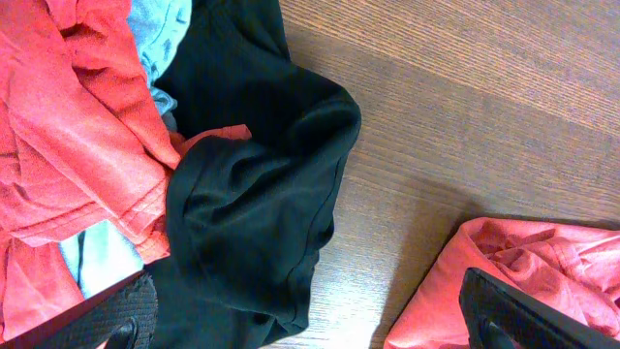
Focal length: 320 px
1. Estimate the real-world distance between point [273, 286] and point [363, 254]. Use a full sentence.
The segment joining point [273, 286] and point [363, 254] has a length of 9.2 centimeters.
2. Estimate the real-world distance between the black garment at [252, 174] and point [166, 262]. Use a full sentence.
The segment joining the black garment at [252, 174] and point [166, 262] has a length of 9.6 centimeters.
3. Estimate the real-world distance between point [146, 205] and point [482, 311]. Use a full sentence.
The segment joining point [146, 205] and point [482, 311] has a length of 18.0 centimeters.
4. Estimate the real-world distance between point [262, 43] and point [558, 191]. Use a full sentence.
The segment joining point [262, 43] and point [558, 191] has a length of 30.7 centimeters.
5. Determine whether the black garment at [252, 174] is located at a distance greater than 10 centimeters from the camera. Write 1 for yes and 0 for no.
1
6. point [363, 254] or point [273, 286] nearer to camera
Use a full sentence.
Of point [363, 254] and point [273, 286], the camera is closer to point [273, 286].
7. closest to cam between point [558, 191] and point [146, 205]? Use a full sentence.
In the comparison between point [558, 191] and point [146, 205], the closer to the camera is point [146, 205].
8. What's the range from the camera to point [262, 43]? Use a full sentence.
The camera sees point [262, 43] at a depth of 20.9 centimeters.
